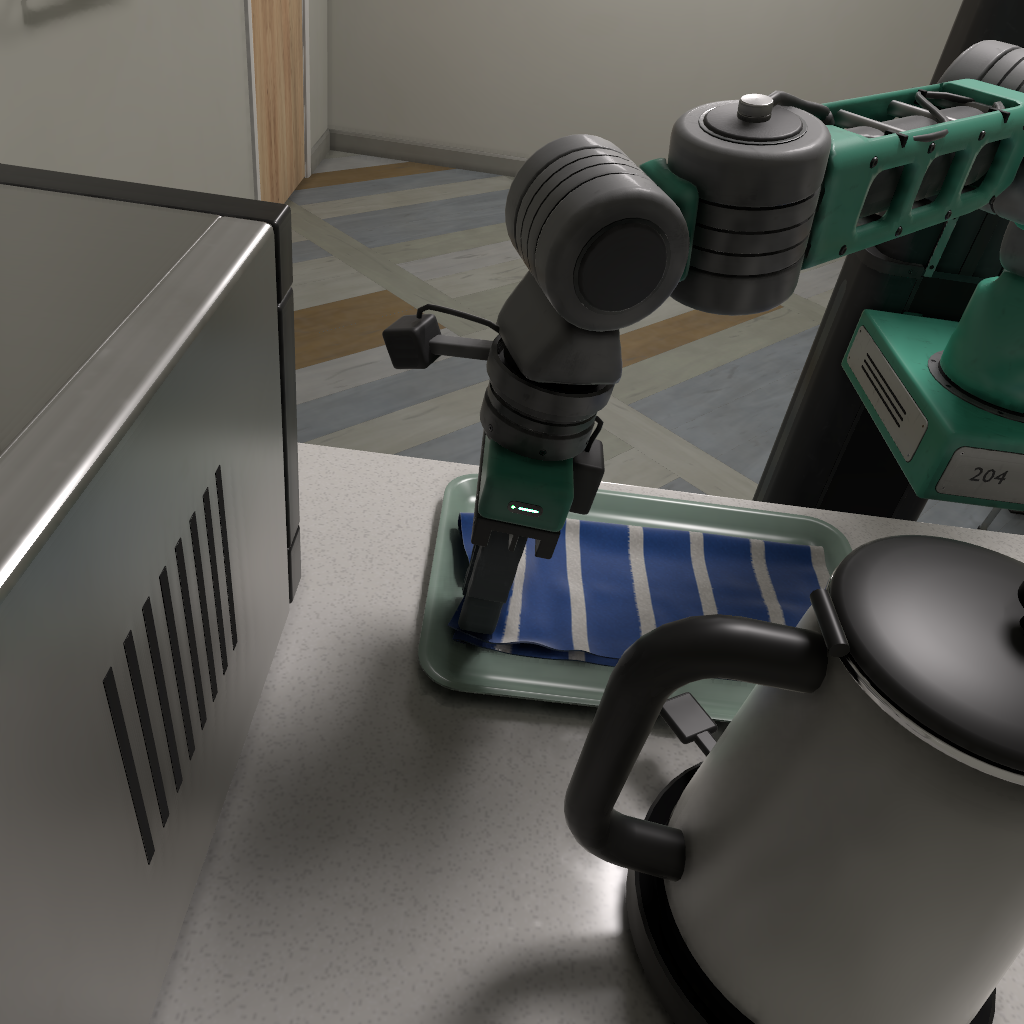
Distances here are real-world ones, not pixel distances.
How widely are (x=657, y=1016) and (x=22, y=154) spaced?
1.862 meters

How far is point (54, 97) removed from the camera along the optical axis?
1.733m

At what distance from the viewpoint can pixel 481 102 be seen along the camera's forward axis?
4221 millimetres

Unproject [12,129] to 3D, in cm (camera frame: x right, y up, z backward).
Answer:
(-94.7, 72.5, -160.2)

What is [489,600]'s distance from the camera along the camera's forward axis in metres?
0.538

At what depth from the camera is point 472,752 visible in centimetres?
50.0

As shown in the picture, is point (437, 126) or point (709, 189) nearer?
point (709, 189)

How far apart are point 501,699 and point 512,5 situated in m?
4.236

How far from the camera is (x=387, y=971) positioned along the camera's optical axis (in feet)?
1.306

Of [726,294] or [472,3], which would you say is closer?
[726,294]

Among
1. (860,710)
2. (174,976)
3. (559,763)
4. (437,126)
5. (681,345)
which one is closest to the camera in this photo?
(860,710)

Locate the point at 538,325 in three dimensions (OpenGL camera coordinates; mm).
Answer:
(13, 93, -423)

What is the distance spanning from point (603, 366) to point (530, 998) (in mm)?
306

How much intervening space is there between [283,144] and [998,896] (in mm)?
3808

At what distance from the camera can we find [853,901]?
1.038ft

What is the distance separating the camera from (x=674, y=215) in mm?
375

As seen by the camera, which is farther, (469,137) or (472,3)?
(469,137)

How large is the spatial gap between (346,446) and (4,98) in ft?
3.497

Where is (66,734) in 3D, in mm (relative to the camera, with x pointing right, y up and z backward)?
(-127, -63, -241)

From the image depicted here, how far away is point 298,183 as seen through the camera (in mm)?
3867

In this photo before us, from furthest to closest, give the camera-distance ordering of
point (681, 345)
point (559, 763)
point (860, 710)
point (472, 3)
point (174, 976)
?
point (472, 3) → point (681, 345) → point (559, 763) → point (174, 976) → point (860, 710)

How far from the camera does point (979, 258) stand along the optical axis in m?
1.002

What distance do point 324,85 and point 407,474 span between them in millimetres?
4078
